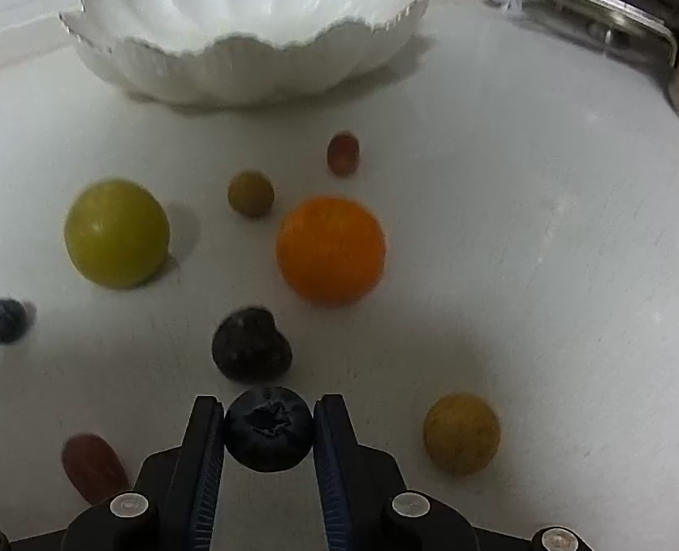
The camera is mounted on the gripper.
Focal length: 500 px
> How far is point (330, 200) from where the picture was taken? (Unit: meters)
0.205 meters from the camera.
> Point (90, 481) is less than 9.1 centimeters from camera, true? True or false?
false
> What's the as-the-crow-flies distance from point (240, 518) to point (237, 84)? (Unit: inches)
They're about 9.2 inches apart.
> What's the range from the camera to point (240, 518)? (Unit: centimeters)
The depth is 15.0 centimeters.
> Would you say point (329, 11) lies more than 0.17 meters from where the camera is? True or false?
true
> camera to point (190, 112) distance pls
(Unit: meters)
Around 0.324 meters.
